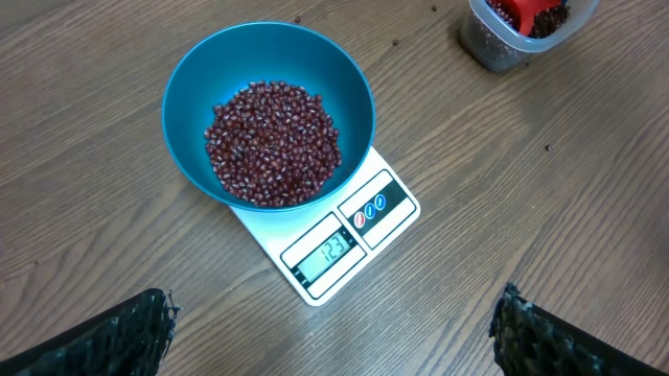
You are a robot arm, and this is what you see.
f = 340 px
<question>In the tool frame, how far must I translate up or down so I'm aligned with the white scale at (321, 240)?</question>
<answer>Down 11.6 centimetres</answer>
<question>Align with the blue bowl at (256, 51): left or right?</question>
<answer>Left</answer>
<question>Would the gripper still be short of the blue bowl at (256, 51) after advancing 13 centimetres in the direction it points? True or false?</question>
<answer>True</answer>
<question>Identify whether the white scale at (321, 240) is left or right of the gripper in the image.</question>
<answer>Left</answer>
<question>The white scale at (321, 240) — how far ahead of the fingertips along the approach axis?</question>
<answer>20.1 centimetres</answer>
